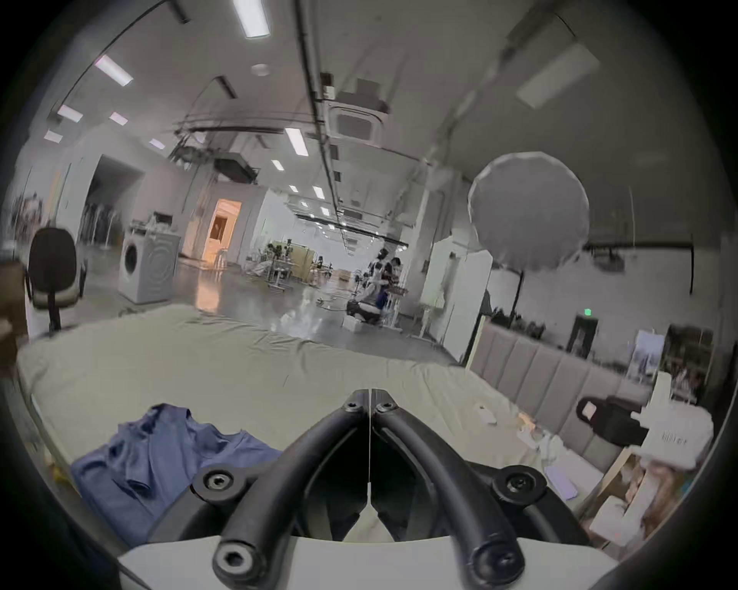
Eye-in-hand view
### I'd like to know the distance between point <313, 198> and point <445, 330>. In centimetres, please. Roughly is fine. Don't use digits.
Six hundred sixty centimetres.

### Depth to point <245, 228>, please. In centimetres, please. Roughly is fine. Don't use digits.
Six hundred twenty-one centimetres.

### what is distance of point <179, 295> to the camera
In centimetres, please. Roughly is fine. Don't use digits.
Two hundred forty-five centimetres.

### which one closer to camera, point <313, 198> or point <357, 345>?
Point <357, 345>.

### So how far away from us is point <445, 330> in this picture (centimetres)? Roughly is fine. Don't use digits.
Three hundred seventy-nine centimetres.

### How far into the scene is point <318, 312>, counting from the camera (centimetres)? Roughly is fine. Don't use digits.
Four hundred eighteen centimetres.

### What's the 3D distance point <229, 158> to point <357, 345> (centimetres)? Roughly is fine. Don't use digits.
Six hundred thirty-nine centimetres.

